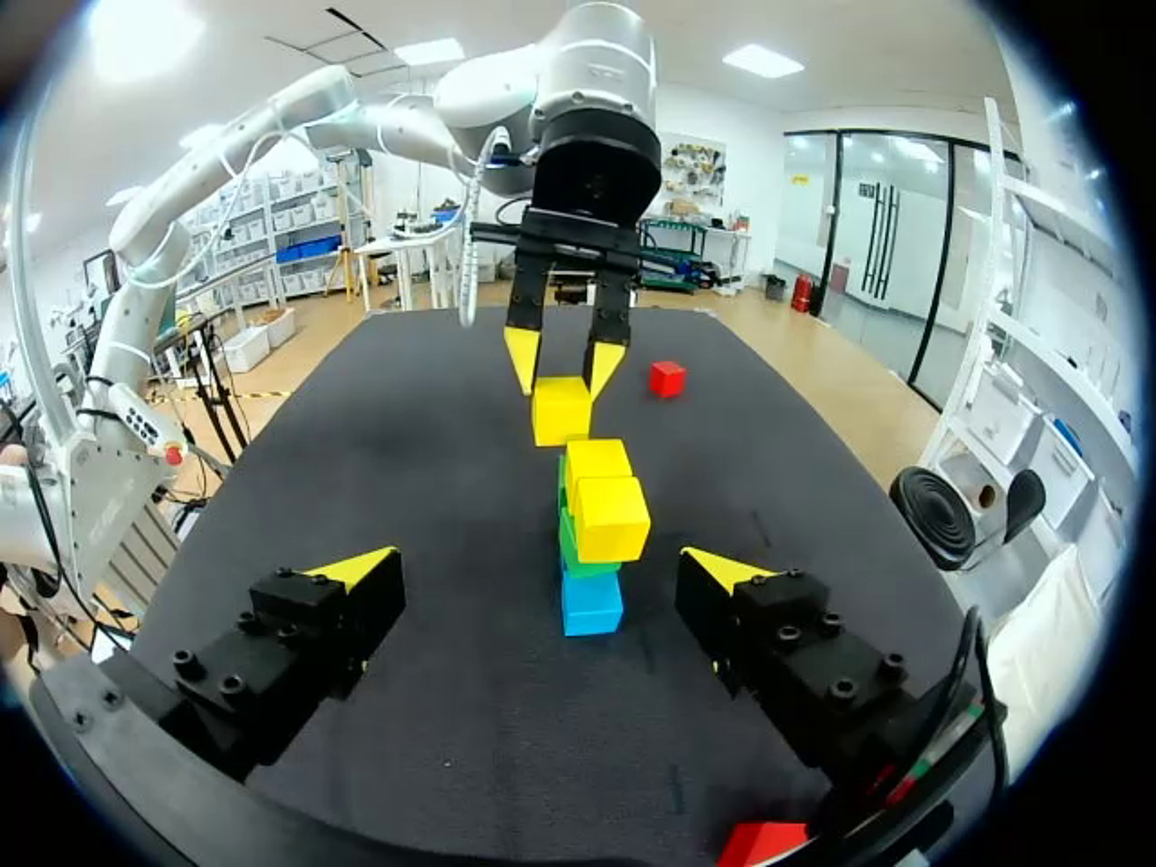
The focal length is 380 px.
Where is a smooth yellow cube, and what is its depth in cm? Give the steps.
Position in the image: (591, 459)
Edges: (566, 478), (630, 471)
Size in the image = sqrt((630 - 566)^2 + (478 - 471)^2) = 64 px
Physical size: about 3.3 cm
Depth = focal length * physical size / size in the image = 380 * 3.3 / 64 = 19.6 cm
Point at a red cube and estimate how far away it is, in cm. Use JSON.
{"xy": [669, 378], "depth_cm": 41.6}
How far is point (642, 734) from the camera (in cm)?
14.3
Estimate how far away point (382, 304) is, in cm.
321.7
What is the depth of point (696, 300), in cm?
359.8
